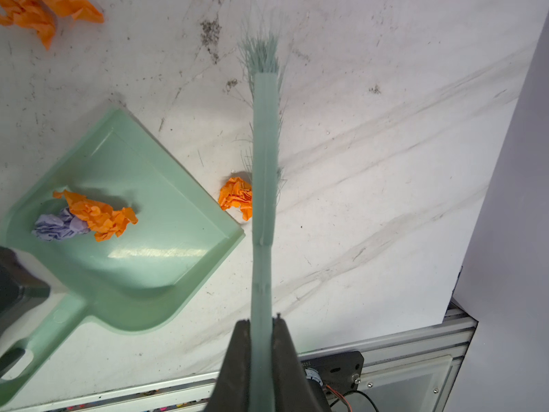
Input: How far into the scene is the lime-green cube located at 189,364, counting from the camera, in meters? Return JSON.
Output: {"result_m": null}
Input: Locate the counter with one point. Return JSON.
Output: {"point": [378, 142]}
Input: Find the dustpan and give the pixel. Return JSON.
Output: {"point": [165, 228]}
